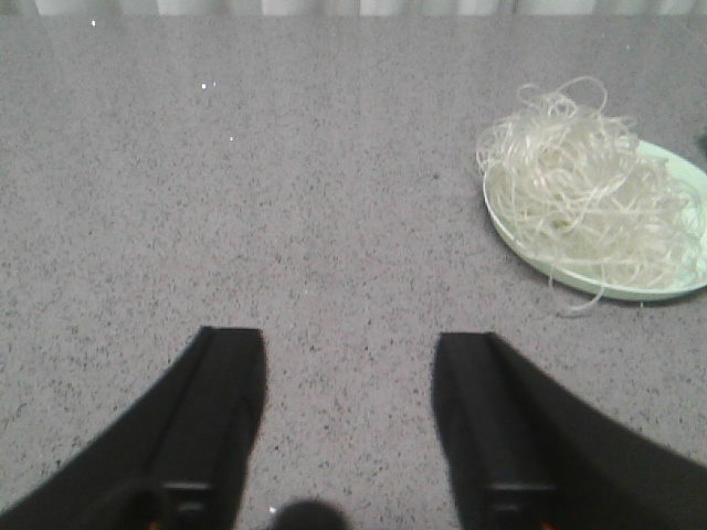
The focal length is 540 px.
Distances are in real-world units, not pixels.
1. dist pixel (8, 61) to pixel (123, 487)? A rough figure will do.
About 692 mm
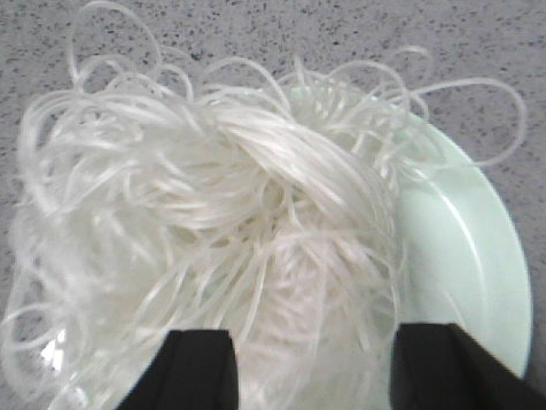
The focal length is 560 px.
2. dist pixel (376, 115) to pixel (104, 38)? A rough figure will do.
About 143 mm
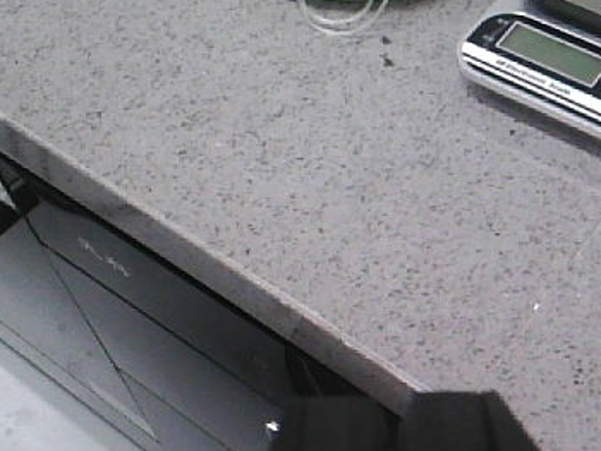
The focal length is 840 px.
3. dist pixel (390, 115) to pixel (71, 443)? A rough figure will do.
About 1006 mm
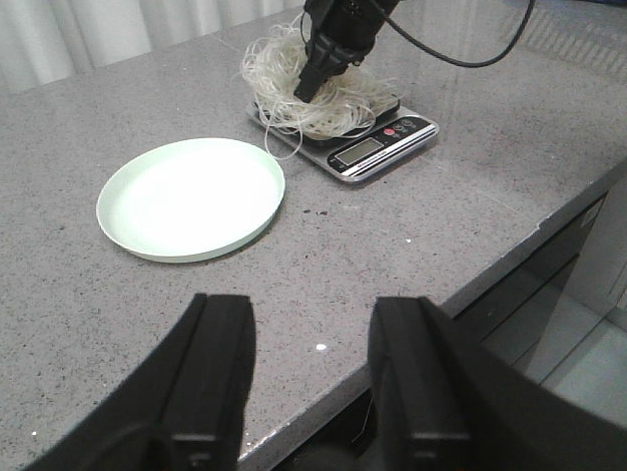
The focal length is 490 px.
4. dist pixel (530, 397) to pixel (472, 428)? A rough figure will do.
About 10 mm
